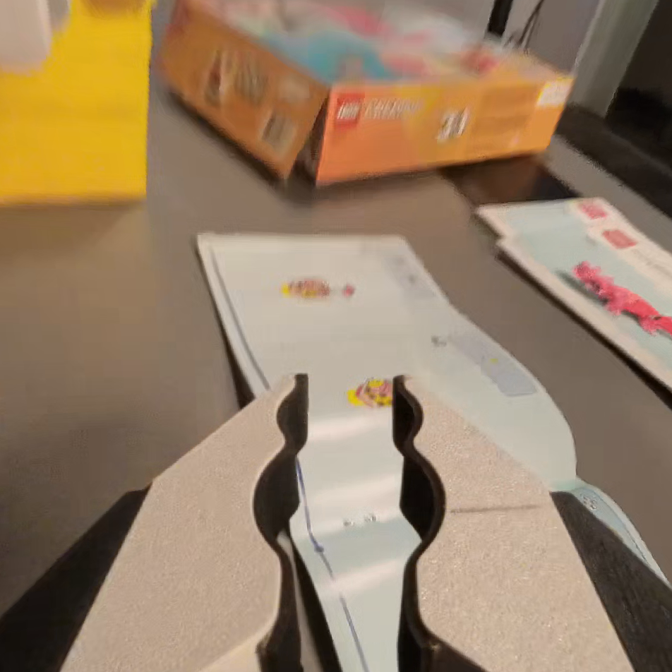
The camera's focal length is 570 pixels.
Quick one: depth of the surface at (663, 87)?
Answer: Somewhere near 132.0 inches.
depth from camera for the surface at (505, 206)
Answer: Approximately 16.6 inches.
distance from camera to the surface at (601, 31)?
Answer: I'd estimate 130.0 inches.
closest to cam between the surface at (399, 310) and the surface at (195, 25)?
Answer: The surface at (399, 310), I think.
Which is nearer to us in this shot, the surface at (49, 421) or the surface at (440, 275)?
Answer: It's the surface at (49, 421).
